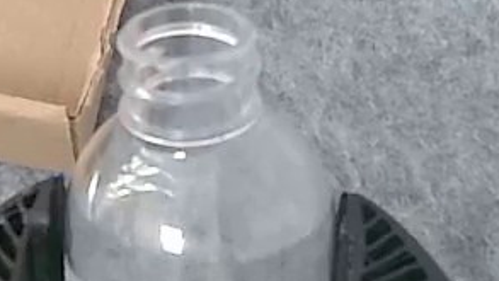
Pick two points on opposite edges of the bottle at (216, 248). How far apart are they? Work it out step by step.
Physical size: about 4.4 cm
Edges: (68, 248), (329, 248)
Size in the image = 329 - 68 = 261 px
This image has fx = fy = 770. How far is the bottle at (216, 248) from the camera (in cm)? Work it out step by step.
Distance = focal length * physical size / size in the image = 770 * 4.4 / 261 = 13.0 cm
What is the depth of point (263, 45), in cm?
26.9
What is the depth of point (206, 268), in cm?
12.5
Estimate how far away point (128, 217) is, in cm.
12.6
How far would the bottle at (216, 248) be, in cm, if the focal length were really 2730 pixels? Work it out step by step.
Distance = focal length * physical size / size in the image = 2730 * 4.4 / 261 = 46.0 cm
